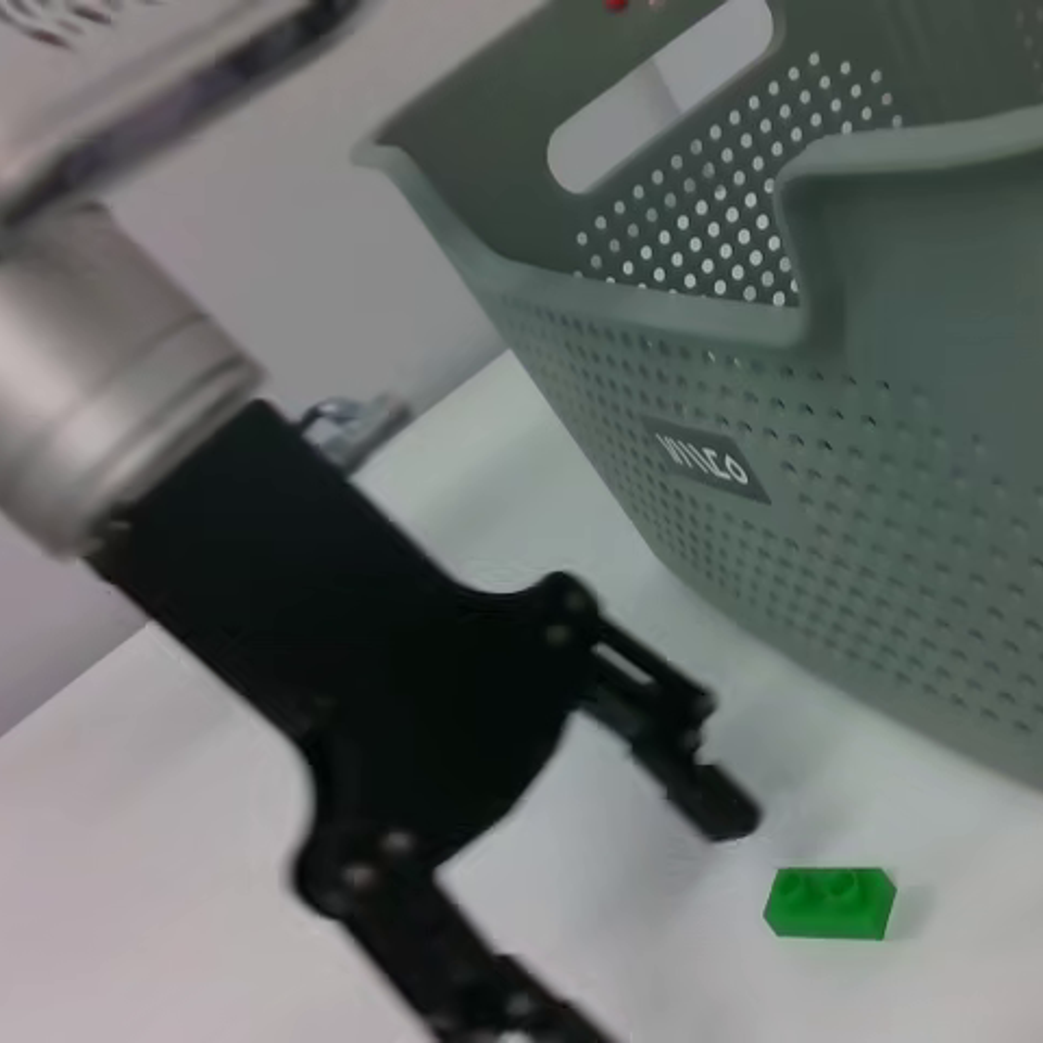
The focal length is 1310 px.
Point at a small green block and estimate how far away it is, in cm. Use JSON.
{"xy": [831, 900], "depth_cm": 33.8}
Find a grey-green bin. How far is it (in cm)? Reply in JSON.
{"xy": [994, 435], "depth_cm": 23.2}
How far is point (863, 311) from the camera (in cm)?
23.2
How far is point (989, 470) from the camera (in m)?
0.241
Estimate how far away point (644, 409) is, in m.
0.360
